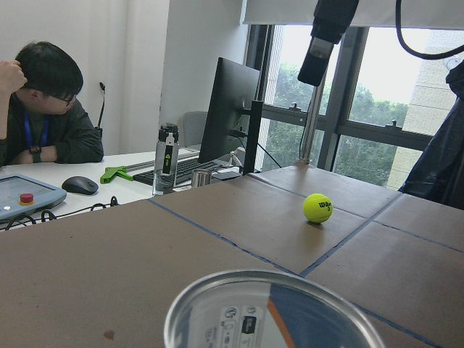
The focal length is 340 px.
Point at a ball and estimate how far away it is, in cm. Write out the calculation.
Pixel: (317, 208)
Opposite edges: (302, 208), (332, 208)
Size in the image = 332 - 302 = 30 px
Real size ≈ 6.6 cm
Depth = focal length × real size / size in the image = 340 × 6.6 / 30 = 74.8 cm
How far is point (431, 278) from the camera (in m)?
0.610
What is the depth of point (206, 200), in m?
0.827
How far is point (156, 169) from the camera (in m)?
1.032
